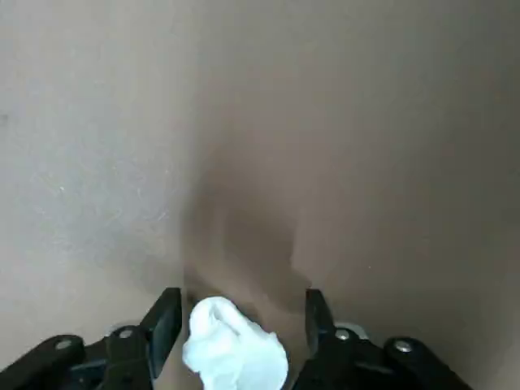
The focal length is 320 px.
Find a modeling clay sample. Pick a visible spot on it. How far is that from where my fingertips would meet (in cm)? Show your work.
Where the fingertips would meet: pixel (244, 301), depth ≈ 15.6 cm
Modeling clay sample: pixel (234, 353), depth ≈ 13.9 cm
Forward = object depth - fingertip depth = 13.9 - 15.6 = -1.7 cm
Right of the fingertips ≈ -0.4 cm
Down from the fingertips ≈ 1.8 cm
Distance = √(forward² + right² + down²) = √((-1.7)² + (-0.4)² + 1.8²) = 2.5 cm
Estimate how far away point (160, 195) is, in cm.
14.8
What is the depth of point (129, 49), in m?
0.13
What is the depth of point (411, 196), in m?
0.14
